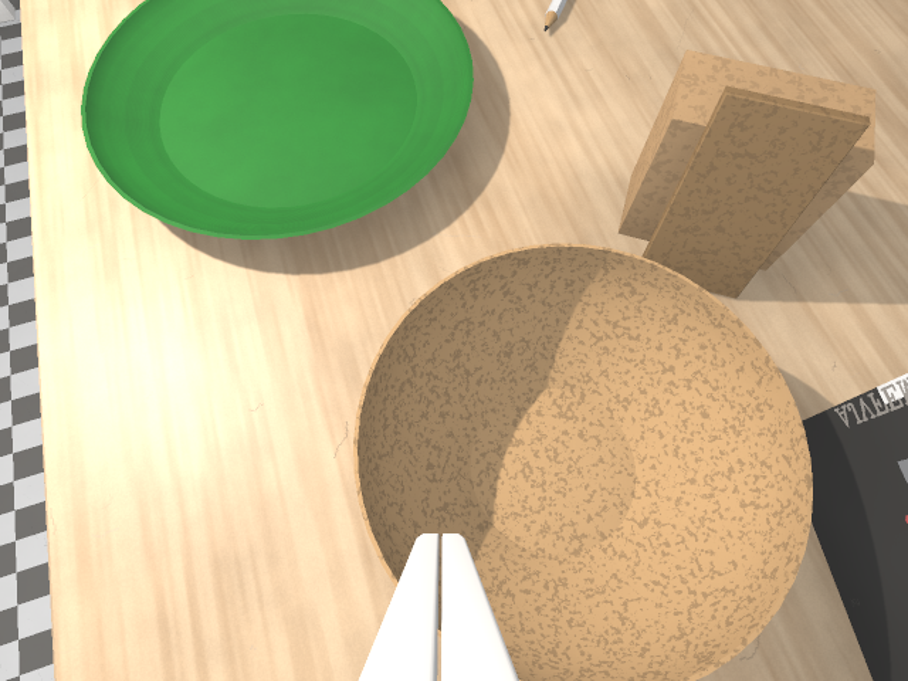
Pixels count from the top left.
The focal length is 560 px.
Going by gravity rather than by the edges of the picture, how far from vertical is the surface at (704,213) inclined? 12 degrees
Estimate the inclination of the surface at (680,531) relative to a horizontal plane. 41 degrees
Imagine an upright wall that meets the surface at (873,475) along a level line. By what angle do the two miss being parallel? 0 degrees
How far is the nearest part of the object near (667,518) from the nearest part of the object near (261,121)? 0.068 meters
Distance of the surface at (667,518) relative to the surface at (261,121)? 0.273 meters
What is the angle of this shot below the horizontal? 67 degrees
